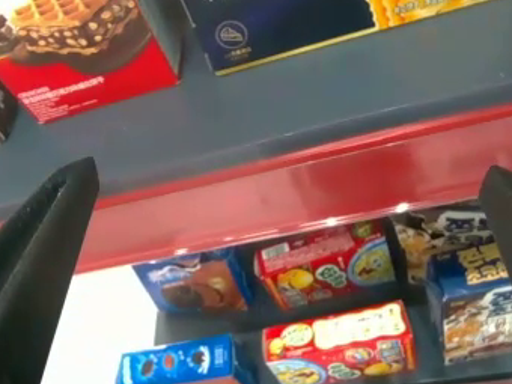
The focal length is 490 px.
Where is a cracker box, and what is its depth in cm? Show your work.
Pixel: (351, 345)
Endpoints: (267, 363), (411, 333)
Apparent size = √((411 - 267)² + (363 - 333)²) = 147 px
Physical size ≈ 14.4 cm
Distance = focal length × physical size / apparent size = 490 × 14.4 / 147 = 48.0 cm
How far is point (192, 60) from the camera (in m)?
0.27
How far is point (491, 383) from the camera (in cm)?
49.2
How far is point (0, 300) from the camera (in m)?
0.08
